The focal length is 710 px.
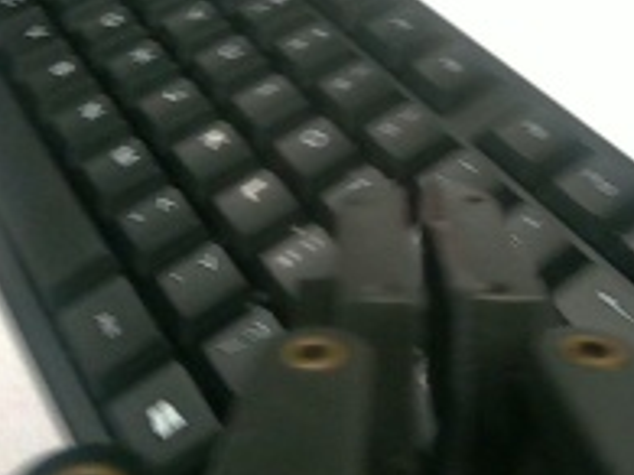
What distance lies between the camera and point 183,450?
0.117 m

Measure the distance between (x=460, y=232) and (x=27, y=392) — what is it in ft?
0.358

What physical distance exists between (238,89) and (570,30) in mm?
106

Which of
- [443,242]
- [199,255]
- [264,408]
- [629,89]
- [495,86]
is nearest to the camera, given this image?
[264,408]

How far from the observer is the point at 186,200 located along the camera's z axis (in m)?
0.163

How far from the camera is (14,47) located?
0.629 feet

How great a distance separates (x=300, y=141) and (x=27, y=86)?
0.076 metres

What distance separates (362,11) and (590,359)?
13.7 cm

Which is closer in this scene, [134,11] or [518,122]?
[518,122]

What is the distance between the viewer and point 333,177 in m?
0.157

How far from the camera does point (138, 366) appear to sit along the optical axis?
0.449 ft

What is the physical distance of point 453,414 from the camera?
3.09 inches

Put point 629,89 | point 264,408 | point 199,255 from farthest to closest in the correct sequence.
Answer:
point 629,89 > point 199,255 > point 264,408

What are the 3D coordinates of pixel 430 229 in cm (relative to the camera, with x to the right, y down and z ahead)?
(1.5, -0.1, 9.2)

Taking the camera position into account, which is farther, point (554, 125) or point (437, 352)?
point (554, 125)

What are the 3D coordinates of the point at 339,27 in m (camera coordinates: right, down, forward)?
(0.006, -0.057, 0.189)

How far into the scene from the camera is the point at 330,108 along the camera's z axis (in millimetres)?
170

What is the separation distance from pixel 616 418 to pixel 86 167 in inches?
5.28

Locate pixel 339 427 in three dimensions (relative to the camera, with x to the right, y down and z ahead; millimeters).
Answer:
(2, 16, 62)

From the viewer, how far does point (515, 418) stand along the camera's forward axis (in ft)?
0.254

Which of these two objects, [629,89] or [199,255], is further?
[629,89]

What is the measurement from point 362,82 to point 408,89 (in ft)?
0.039

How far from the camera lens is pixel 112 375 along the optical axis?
137 mm
